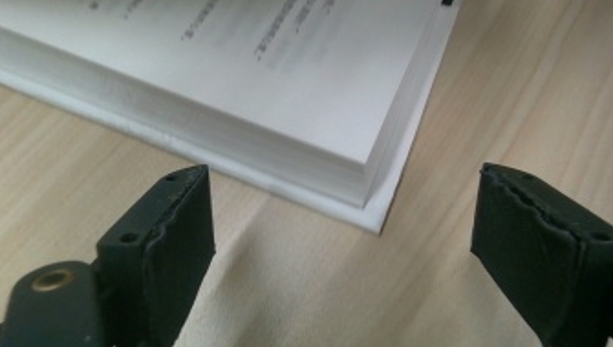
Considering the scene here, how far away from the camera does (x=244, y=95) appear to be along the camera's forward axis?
0.144m

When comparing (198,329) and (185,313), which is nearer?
(185,313)

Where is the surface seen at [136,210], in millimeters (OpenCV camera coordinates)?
(-32, 7, 75)

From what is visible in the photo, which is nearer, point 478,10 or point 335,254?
point 335,254

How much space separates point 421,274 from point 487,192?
39 mm

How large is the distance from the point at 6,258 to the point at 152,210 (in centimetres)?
8.5

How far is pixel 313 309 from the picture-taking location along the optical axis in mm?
116

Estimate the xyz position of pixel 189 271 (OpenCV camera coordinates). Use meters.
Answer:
(-0.024, 0.020, 0.082)

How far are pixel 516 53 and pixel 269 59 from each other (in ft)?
0.309

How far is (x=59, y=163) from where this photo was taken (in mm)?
138

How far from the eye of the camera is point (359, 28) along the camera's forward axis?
15.7 cm

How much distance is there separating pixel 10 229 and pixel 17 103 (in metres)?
0.050

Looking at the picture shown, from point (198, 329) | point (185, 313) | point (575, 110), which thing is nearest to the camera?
point (185, 313)

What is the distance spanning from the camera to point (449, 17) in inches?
6.19

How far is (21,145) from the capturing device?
141 mm

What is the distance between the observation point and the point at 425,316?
0.114m

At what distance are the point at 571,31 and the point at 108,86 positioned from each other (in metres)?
0.180

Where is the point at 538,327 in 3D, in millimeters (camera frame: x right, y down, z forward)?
(43, 29, 74)

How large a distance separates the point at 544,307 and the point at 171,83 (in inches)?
5.28

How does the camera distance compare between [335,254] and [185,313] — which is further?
[335,254]

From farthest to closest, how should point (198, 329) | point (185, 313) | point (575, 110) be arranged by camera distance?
point (575, 110), point (198, 329), point (185, 313)

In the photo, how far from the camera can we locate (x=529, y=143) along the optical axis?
0.134m

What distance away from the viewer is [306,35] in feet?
0.512
